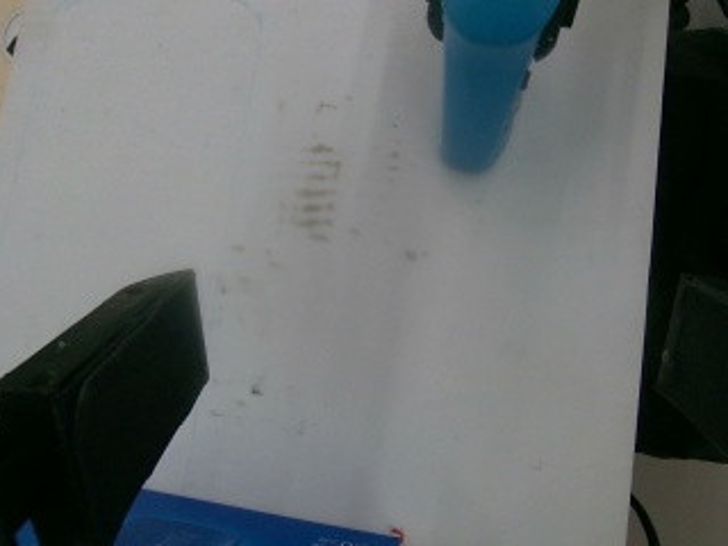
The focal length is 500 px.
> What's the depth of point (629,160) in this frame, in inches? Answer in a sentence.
Point (629,160) has a depth from the camera of 13.3 inches.
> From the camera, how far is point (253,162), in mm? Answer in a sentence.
Point (253,162) lies at roughly 373 millimeters from the camera.
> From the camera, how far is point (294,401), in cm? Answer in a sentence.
The estimated depth of point (294,401) from the camera is 34.6 centimeters.
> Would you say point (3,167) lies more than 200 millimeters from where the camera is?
yes
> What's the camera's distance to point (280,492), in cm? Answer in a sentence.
From where the picture was taken, point (280,492) is about 33.8 centimeters away.
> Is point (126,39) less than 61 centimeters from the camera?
yes
